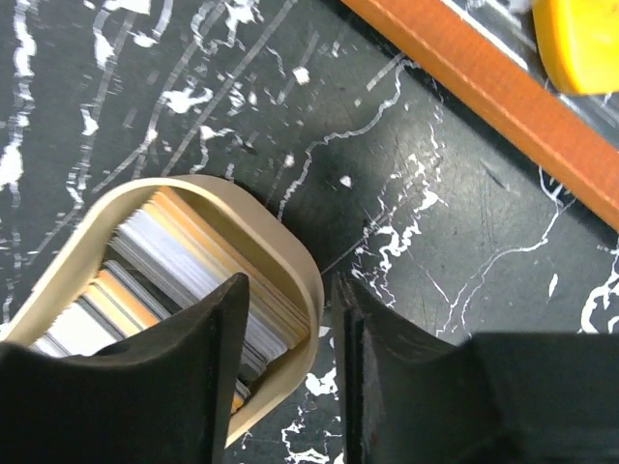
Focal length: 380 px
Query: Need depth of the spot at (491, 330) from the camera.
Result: The z-distance from the camera to the spot at (491, 330) is 0.175 m.
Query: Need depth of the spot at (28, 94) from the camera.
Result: The z-distance from the camera to the spot at (28, 94) is 0.178 m.
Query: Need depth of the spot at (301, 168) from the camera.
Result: The z-distance from the camera to the spot at (301, 168) is 0.169 m.
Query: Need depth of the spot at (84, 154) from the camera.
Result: The z-distance from the camera to the spot at (84, 154) is 0.181 m.
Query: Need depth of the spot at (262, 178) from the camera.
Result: The z-distance from the camera to the spot at (262, 178) is 0.172 m.
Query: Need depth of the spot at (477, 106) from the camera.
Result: The z-distance from the camera to the spot at (477, 106) is 0.134 m.
